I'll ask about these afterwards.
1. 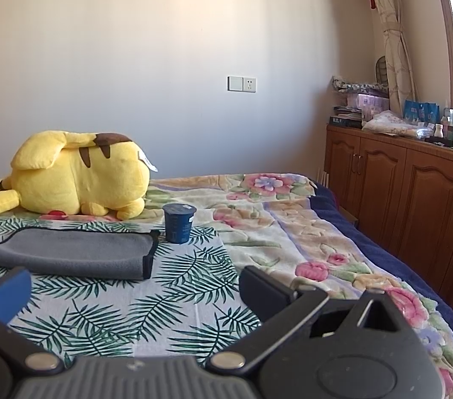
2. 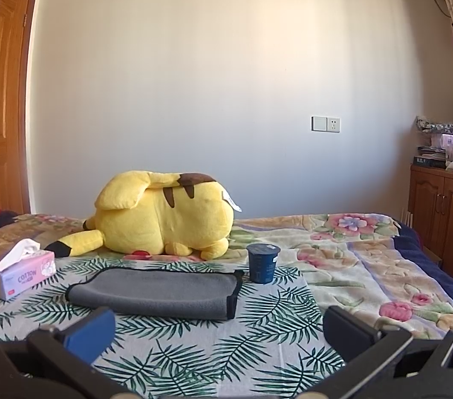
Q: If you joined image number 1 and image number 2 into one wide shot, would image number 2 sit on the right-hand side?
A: No
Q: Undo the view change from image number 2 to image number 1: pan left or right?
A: Left
